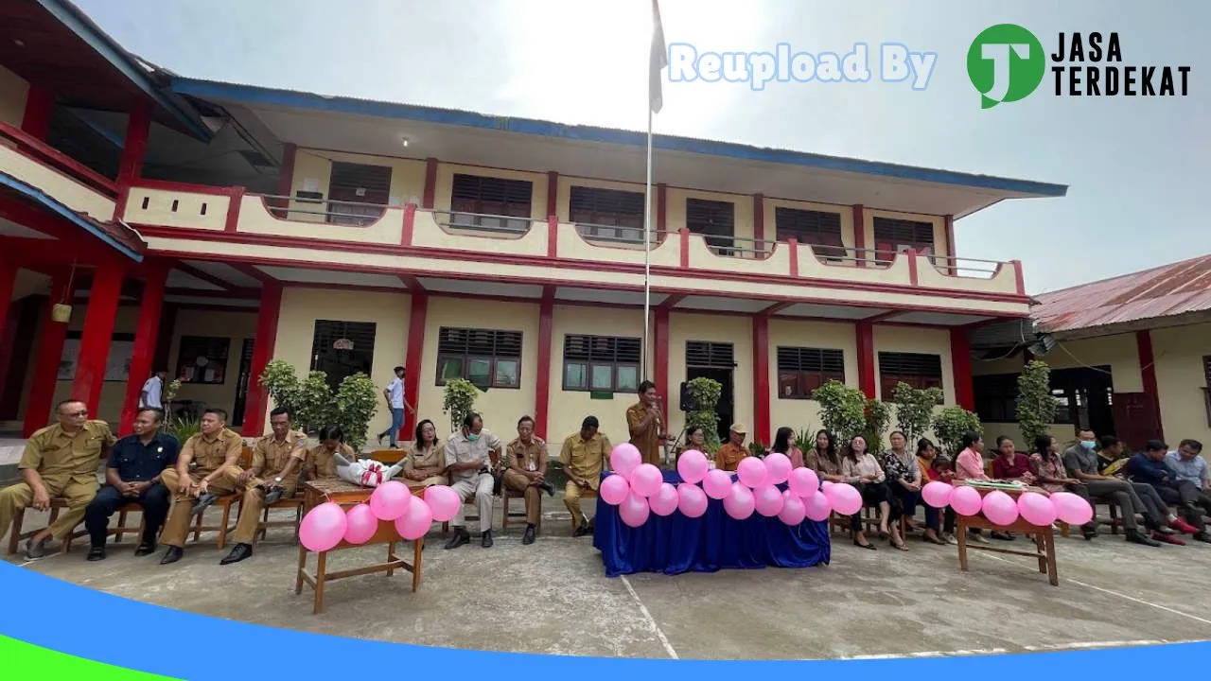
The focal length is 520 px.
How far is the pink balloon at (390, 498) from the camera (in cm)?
357.4
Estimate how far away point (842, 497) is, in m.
4.652
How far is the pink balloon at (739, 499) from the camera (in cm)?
438.7
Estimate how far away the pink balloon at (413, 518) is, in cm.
363.5
